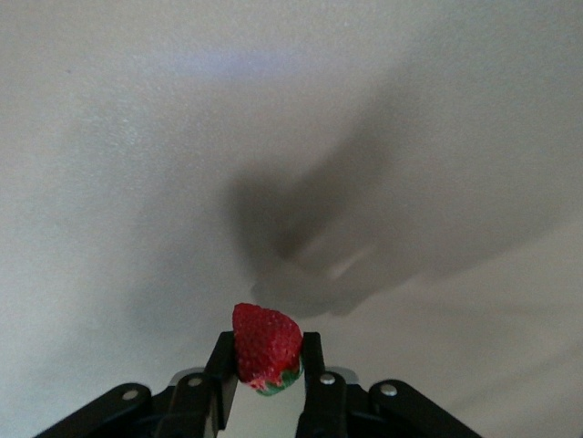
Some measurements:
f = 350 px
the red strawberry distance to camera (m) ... 0.141
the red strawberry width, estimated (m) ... 0.027
